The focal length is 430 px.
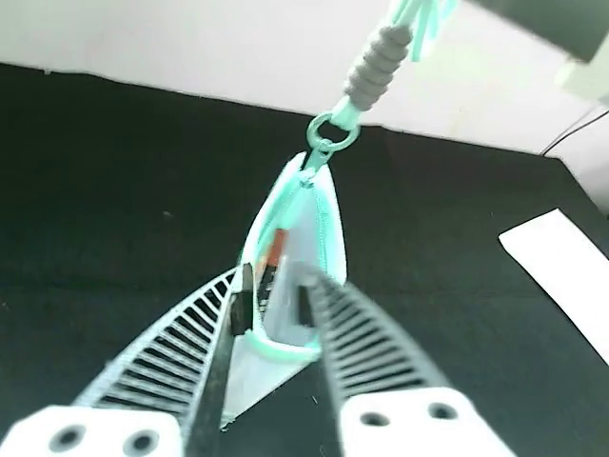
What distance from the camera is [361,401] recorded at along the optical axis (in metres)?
0.08

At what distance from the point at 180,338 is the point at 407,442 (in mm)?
58

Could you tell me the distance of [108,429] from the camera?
7.1 centimetres

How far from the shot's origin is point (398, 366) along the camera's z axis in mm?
93

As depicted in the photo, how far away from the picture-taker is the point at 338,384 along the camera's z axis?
0.09 meters

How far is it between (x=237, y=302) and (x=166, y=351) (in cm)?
3.5

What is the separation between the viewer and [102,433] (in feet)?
0.23

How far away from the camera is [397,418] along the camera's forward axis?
0.08 m

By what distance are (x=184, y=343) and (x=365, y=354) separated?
42 millimetres

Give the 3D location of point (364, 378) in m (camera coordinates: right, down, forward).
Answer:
(0.015, 0.032, 0.090)

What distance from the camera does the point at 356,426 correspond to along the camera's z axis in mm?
74

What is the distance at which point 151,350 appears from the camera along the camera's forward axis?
0.10 meters

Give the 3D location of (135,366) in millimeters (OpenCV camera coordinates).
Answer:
(-34, 31, 93)

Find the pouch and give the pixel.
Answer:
(314, 229)
